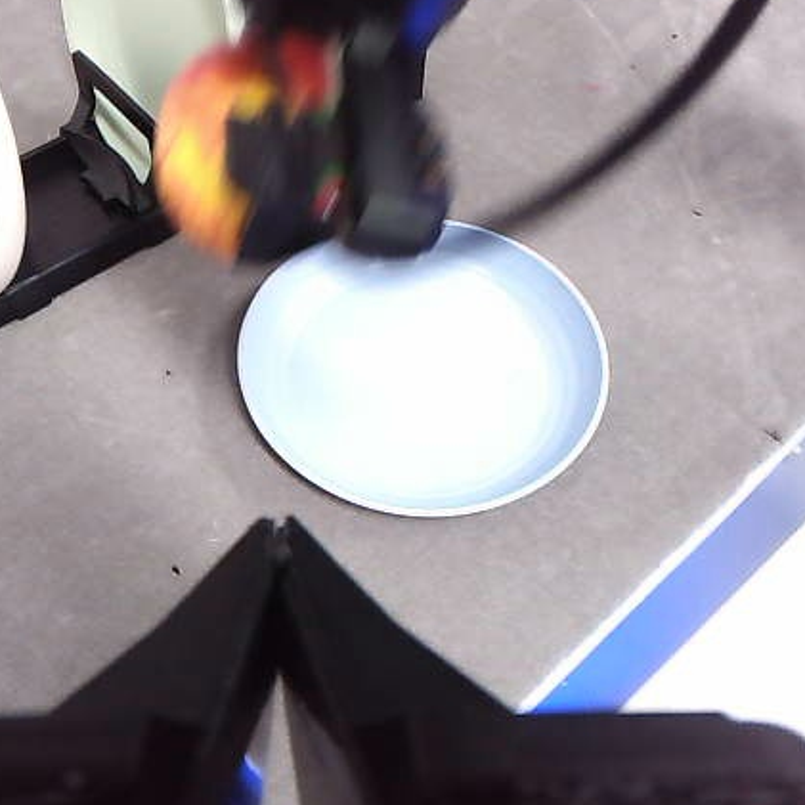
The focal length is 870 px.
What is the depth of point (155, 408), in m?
0.491
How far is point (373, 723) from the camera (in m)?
0.064
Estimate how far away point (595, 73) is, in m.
0.624
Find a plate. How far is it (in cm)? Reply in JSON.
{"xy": [435, 383], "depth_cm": 48.3}
